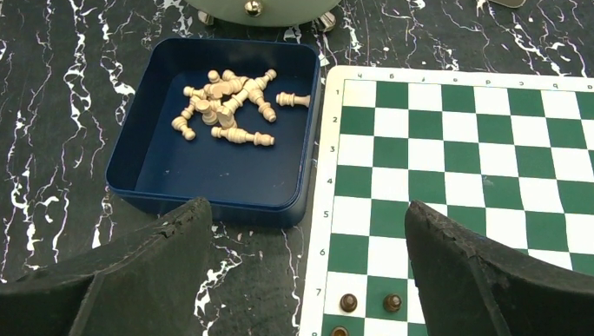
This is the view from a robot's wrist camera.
- Camera-to-blue tray at pixel x=212, y=178 range, in cm? No need to be exact.
= 40
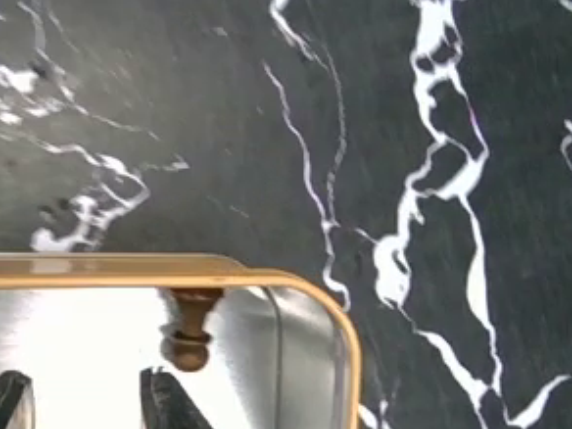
- Camera-to-surface at x=249, y=181 range, in cm? No need to be exact.
= 24
